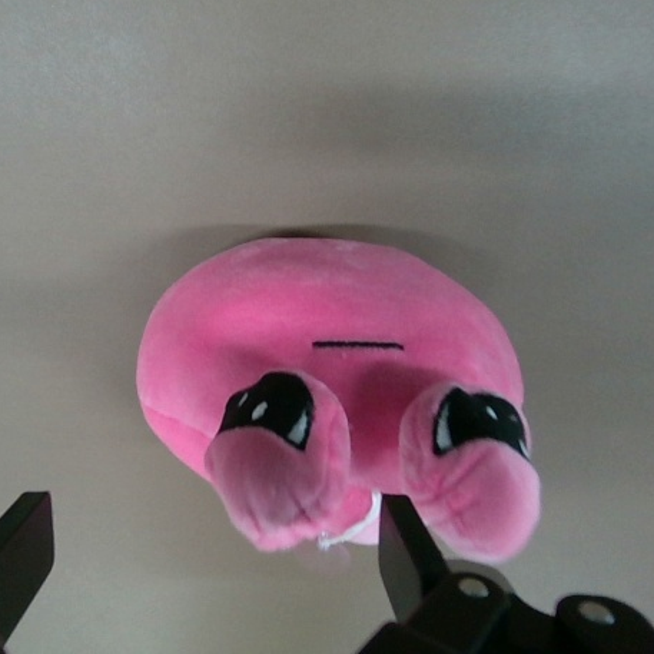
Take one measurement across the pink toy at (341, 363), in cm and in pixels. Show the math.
True size ≈ 13.6 cm
Endpoints: (333, 543), (347, 241)
Size in pixels = √((347 − 333)² + (543 − 241)²) = 302 px
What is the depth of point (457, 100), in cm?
29.8
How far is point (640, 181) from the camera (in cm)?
31.3
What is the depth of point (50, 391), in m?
0.369
